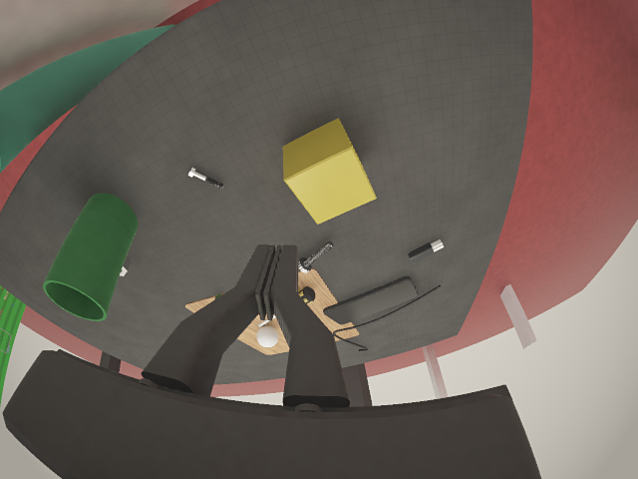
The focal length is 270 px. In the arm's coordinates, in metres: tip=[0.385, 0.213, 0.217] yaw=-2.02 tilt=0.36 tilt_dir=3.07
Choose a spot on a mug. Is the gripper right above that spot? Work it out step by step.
Mug: pixel (92, 257)
Spot straight below the gripper: (277, 125)
Error right in the image ≈ -0.176 m
Error up in the image ≈ -0.049 m
Image right, in the arm's axes = (cos(yaw), sin(yaw)) = (cos(-2.02), sin(-2.02)) = (-0.434, -0.901)
Image up, in the arm's axes = (-sin(yaw), cos(yaw)) = (0.901, -0.434)
Move = error right * image right + error up * image up = -0.176 * (-0.434, -0.901) + (-0.049) * (0.901, -0.434) = (0.032, 0.180) m
New position = tip + move = (0.385, 0.213) + (0.032, 0.180) = (0.417, 0.393) m
Length of the move = sqrt(0.032^2 + 0.180^2) = 0.183 m
Lined up (within 0.02 m)? 0.183 >= 0.02, so no
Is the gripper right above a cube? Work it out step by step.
Cube: pixel (326, 173)
Spot straight below the gripper: (277, 125)
Error right in the image ≈ 0.032 m
Error up in the image ≈ -0.016 m
Image right, in the arm's axes = (cos(yaw), sin(yaw)) = (cos(-2.02), sin(-2.02)) = (-0.434, -0.901)
Image up, in the arm's axes = (-sin(yaw), cos(yaw)) = (0.901, -0.434)
Move = error right * image right + error up * image up = 0.032 * (-0.434, -0.901) + (-0.016) * (0.901, -0.434) = (-0.028, -0.022) m
New position = tip + move = (0.385, 0.213) + (-0.028, -0.022) = (0.357, 0.191) m
Length of the move = sqrt((-0.028)^2 + (-0.022)^2) = 0.036 m
Lined up (within 0.02 m)? 0.036 >= 0.02, so no
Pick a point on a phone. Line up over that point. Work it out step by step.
Phone: pixel (372, 301)
Spot straight below the gripper: (277, 125)
Error right in the image ≈ 0.116 m
Error up in the image ≈ -0.297 m
Image right, in the arm's axes = (cos(yaw), sin(yaw)) = (cos(-2.02), sin(-2.02)) = (-0.434, -0.901)
Image up, in the arm's axes = (-sin(yaw), cos(yaw)) = (0.901, -0.434)
Move = error right * image right + error up * image up = 0.116 * (-0.434, -0.901) + (-0.297) * (0.901, -0.434) = (-0.318, 0.024) m
New position = tip + move = (0.385, 0.213) + (-0.318, 0.024) = (0.067, 0.237) m
Length of the move = sqrt((-0.318)^2 + 0.024^2) = 0.319 m
Lined up before the move (within 0.02 m)? 0.319 >= 0.02, so no
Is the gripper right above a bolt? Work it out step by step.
Bolt: pixel (204, 178)
Spot straight below the gripper: (277, 125)
Error right in the image ≈ -0.071 m
Error up in the image ≈ -0.039 m
Image right, in the arm's axes = (cos(yaw), sin(yaw)) = (cos(-2.02), sin(-2.02)) = (-0.434, -0.901)
Image up, in the arm's axes = (-sin(yaw), cos(yaw)) = (0.901, -0.434)
Move = error right * image right + error up * image up = -0.071 * (-0.434, -0.901) + (-0.039) * (0.901, -0.434) = (-0.004, 0.081) m
New position = tip + move = (0.385, 0.213) + (-0.004, 0.081) = (0.381, 0.294) m
Length of the move = sqrt((-0.004)^2 + 0.081^2) = 0.081 m
Lined up (within 0.02 m)? 0.081 >= 0.02, so no
